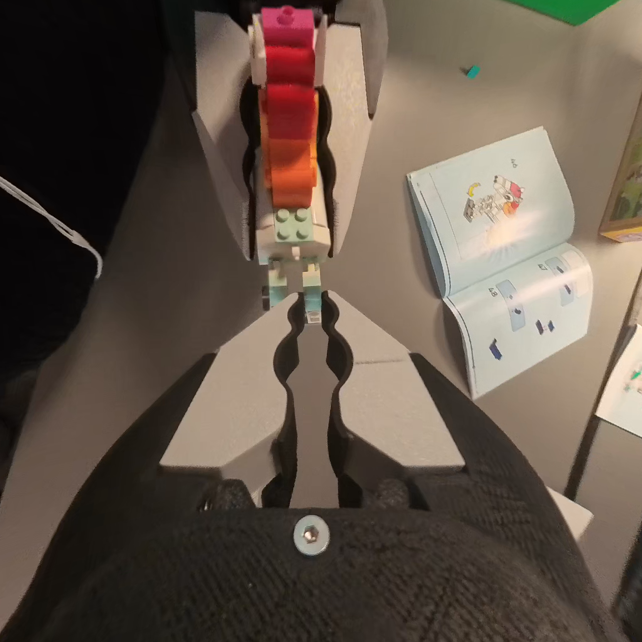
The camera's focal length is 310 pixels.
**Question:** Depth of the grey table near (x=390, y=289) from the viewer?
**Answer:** 30.3 cm

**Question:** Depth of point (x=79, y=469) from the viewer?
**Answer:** 24.1 cm

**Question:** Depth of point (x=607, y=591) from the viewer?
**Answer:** 45.7 cm

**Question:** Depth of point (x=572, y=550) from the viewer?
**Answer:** 5.3 cm

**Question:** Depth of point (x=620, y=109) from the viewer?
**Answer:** 35.8 cm

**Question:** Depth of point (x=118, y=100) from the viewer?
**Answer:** 19.3 cm

